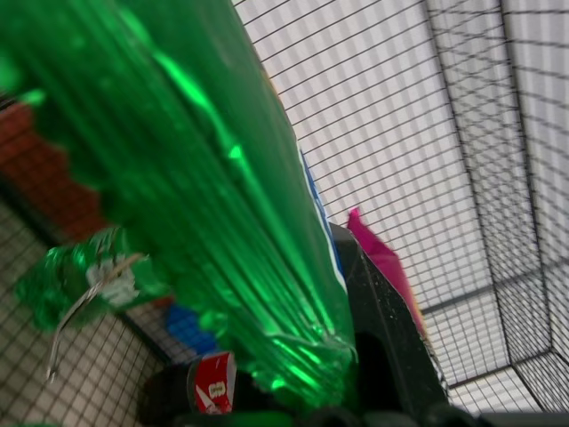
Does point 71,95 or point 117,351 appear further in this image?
point 117,351

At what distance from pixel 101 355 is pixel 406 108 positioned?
1.530ft

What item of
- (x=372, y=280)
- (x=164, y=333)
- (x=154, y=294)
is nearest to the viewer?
(x=372, y=280)

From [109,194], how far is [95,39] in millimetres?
23

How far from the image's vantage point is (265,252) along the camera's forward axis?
6.5 centimetres

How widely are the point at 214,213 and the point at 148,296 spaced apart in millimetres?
206

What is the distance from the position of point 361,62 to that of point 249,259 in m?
0.449

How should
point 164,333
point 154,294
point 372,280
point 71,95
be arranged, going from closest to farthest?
point 71,95
point 372,280
point 154,294
point 164,333

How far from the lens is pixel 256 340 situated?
72mm

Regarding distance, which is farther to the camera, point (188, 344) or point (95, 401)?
point (188, 344)

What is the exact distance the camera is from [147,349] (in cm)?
36.2

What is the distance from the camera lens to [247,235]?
0.206ft

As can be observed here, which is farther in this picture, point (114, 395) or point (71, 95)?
point (114, 395)

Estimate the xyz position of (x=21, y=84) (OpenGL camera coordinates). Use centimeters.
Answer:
(-3.6, 1.8, -4.8)

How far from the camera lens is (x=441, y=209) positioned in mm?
573

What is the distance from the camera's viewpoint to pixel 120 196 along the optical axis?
56 mm

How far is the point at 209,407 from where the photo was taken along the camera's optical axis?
0.934 ft

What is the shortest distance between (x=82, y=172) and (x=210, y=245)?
23 millimetres

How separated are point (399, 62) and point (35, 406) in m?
0.511

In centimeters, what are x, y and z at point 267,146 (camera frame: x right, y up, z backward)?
(-0.3, 1.2, -6.2)

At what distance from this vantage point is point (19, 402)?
23.1 centimetres

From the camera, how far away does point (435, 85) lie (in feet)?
1.560

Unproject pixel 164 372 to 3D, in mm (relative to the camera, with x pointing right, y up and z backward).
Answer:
(-111, -147, -325)
